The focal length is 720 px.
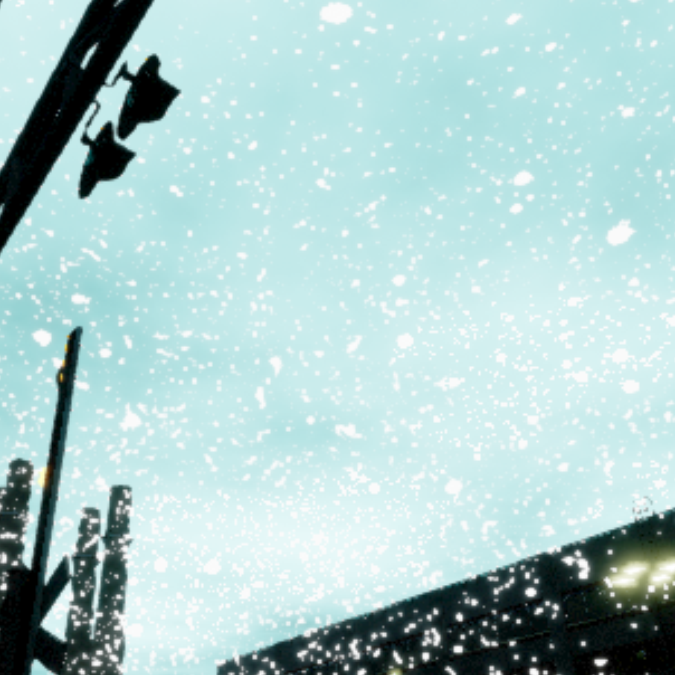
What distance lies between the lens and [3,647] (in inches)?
239

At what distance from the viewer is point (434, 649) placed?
39.5 metres

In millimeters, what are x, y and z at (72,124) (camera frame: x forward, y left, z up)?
(6127, 2081, 1579)

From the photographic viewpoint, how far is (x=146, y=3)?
17.8ft

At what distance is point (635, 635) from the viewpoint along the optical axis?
103ft

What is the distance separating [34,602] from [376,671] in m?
41.8

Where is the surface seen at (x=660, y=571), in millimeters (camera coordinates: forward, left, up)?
(23784, -11386, -8345)

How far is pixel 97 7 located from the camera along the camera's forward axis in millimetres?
6424

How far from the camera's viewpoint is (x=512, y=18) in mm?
11002

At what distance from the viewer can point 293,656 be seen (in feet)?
161

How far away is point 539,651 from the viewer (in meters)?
34.6

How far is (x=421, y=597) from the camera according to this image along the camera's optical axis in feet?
138

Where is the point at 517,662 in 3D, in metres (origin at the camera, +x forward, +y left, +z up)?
(35.29, -9.63, -17.49)
